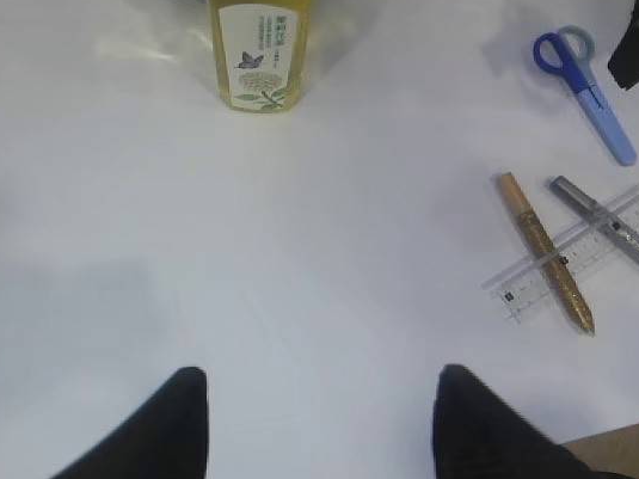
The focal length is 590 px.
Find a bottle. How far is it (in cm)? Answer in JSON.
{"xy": [258, 19], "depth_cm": 32.3}
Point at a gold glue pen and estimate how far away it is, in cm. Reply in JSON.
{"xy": [555, 271], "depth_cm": 42.0}
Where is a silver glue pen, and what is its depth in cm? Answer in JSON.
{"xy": [606, 222], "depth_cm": 43.4}
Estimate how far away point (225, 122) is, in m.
0.431
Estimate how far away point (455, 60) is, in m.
0.462
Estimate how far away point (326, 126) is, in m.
0.439
